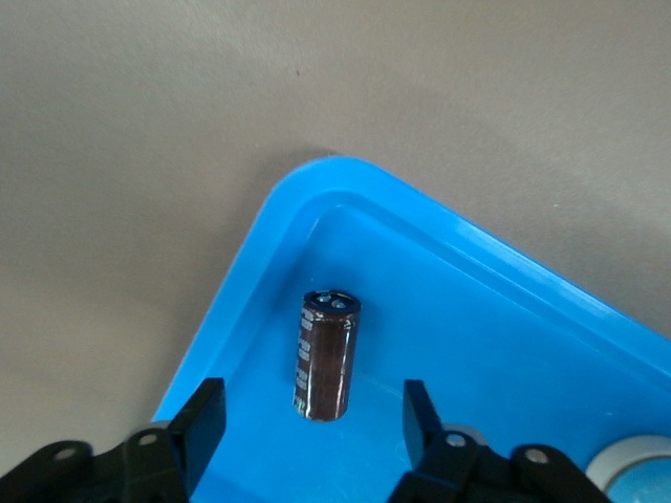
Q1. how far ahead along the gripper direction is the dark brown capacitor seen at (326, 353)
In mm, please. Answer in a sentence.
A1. The gripper's remaining advance to be level with the dark brown capacitor seen at (326, 353) is 32 millimeters.

